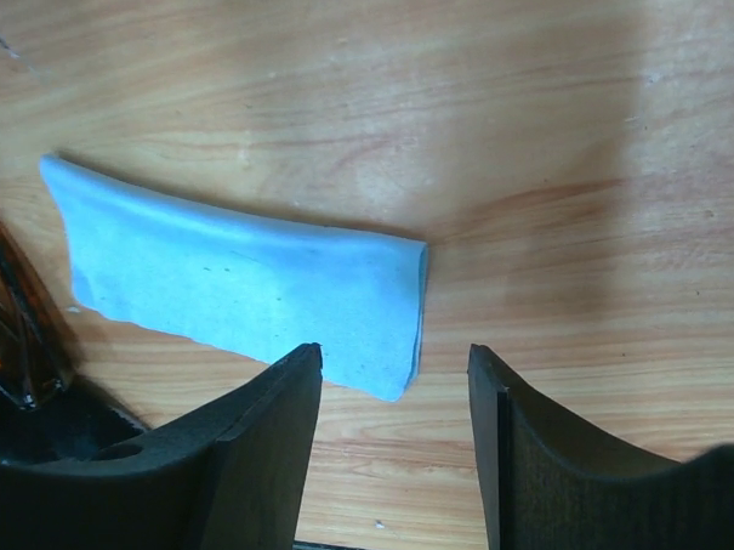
Ignoring sideways offset, the light blue cloth located at x=252, y=284 is ahead of the fingertips along the gripper's axis by 0.039 metres.
For the fingers to line up with the light blue cloth located at x=252, y=284, the hand should shift 0.051 metres left.
